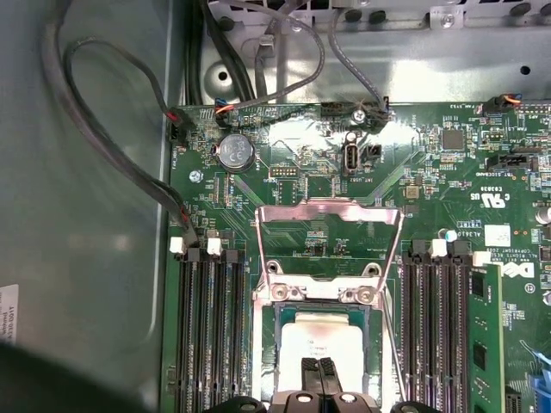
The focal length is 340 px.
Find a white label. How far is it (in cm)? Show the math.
Pixel: (9, 292)
Edge pixels: (9, 286), (9, 342)
Apparent size = 342 - 286 = 56 px
Actual size ≈ 1.7 cm
Depth = focal length * actual size / apparent size = 340 * 1.7 / 56 = 10.3 cm
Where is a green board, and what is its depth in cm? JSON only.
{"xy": [431, 172], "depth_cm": 18.9}
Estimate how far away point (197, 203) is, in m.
0.201
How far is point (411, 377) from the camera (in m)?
0.179
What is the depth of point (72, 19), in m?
0.120
